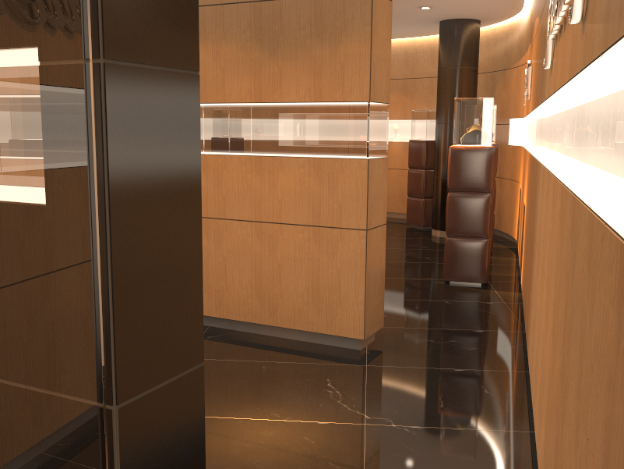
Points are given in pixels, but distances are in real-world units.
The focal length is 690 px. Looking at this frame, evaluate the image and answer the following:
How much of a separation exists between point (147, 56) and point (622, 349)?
1316mm

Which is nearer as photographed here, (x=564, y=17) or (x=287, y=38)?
(x=564, y=17)

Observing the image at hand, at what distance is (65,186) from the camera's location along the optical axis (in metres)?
1.59

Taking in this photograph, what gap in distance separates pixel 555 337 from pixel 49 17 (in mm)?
2094

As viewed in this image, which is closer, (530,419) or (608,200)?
(608,200)

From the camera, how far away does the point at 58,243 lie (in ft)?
5.16

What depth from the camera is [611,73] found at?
5.35ft

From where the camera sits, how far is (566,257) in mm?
2407

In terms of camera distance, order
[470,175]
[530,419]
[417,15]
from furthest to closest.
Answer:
[417,15] → [470,175] → [530,419]

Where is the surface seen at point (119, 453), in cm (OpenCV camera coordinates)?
(-51, 58, 182)

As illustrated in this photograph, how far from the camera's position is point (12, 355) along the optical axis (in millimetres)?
1437

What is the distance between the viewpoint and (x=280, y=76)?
5.19 m

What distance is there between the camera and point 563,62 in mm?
3051

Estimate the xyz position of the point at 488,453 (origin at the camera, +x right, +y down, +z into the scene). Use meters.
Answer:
(0.92, 1.14, 3.59)

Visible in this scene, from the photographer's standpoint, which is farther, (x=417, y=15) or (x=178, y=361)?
(x=417, y=15)

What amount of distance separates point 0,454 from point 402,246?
8845 millimetres

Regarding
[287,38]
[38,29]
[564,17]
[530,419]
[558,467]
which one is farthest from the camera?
[287,38]

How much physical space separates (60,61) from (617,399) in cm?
135

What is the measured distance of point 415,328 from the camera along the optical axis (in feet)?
19.2

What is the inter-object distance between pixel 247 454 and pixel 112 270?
6.85ft

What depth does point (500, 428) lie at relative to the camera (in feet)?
12.8

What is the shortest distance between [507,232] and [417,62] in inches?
151

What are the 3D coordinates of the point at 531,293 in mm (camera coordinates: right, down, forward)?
(1521, 405, 4787)
